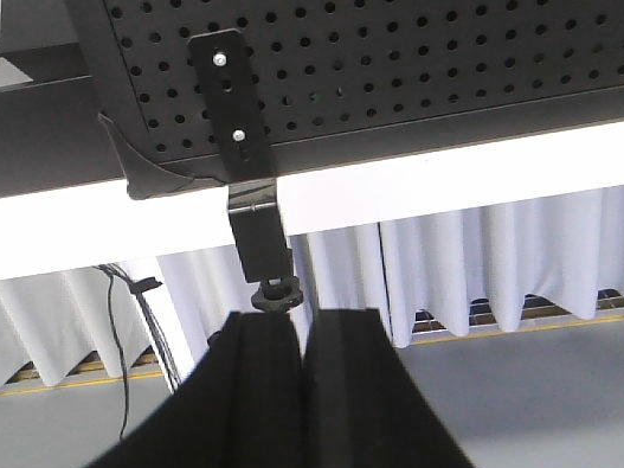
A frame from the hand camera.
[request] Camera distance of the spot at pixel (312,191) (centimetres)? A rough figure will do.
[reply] 36 centimetres
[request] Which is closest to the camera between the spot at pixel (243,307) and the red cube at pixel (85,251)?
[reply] not in view
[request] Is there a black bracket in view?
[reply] yes
